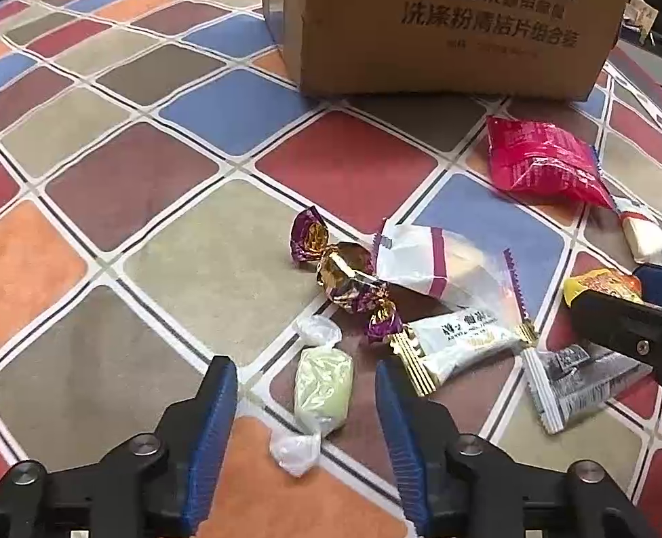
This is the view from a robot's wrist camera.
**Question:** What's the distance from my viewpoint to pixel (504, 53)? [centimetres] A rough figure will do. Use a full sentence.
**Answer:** From the viewpoint of this photo, pixel (504, 53) is 21 centimetres away.

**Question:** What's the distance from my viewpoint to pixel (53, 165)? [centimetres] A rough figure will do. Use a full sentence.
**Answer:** From the viewpoint of this photo, pixel (53, 165) is 18 centimetres away.

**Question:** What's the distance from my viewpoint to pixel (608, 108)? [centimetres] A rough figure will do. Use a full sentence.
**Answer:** From the viewpoint of this photo, pixel (608, 108) is 28 centimetres away.

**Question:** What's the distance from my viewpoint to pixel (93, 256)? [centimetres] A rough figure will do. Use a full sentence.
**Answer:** From the viewpoint of this photo, pixel (93, 256) is 15 centimetres away.

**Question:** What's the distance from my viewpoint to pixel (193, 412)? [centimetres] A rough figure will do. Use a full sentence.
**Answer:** From the viewpoint of this photo, pixel (193, 412) is 9 centimetres away.

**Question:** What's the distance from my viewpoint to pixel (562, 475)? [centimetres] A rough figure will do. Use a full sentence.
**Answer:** From the viewpoint of this photo, pixel (562, 475) is 7 centimetres away.

